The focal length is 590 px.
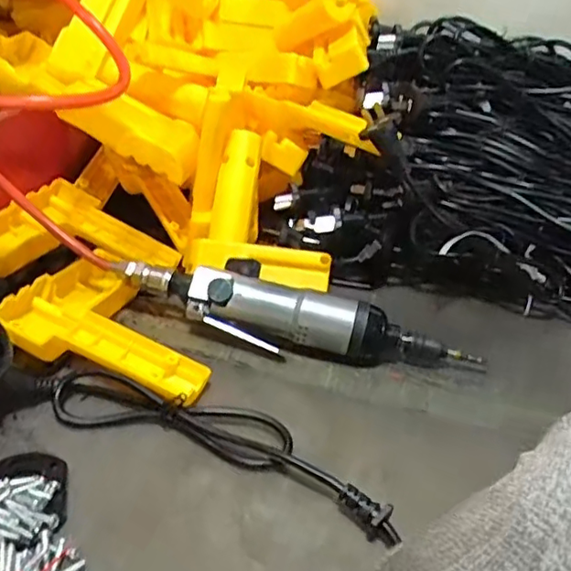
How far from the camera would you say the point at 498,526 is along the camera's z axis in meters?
0.201

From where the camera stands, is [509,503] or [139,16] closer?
[509,503]

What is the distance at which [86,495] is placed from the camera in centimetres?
32.2

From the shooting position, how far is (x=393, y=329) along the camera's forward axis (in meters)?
0.418

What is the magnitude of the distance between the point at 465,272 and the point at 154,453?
293 mm

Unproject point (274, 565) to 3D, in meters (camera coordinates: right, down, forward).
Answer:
(-0.005, 0.141, 0.297)

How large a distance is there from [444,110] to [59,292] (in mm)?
362

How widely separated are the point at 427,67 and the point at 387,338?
0.278m

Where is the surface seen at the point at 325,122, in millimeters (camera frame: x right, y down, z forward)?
(33, -135, 485)

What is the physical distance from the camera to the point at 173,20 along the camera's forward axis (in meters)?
0.553

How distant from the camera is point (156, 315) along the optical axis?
453 millimetres

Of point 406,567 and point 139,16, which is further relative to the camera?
point 139,16

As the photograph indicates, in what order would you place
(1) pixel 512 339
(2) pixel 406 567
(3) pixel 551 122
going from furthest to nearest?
(3) pixel 551 122 → (1) pixel 512 339 → (2) pixel 406 567

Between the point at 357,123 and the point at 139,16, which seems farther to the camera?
the point at 139,16

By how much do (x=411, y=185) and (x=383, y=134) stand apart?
4.8 centimetres

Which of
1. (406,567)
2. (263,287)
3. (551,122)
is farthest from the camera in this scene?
(551,122)

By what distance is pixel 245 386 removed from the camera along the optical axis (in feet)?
1.307

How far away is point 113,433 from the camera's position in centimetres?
35.5

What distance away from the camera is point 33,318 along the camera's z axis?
1.365 ft

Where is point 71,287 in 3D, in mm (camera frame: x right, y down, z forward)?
(-160, 2, 441)

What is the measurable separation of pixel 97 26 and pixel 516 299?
1.275 feet

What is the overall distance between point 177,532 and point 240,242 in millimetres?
226

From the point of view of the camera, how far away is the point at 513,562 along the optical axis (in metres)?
0.191
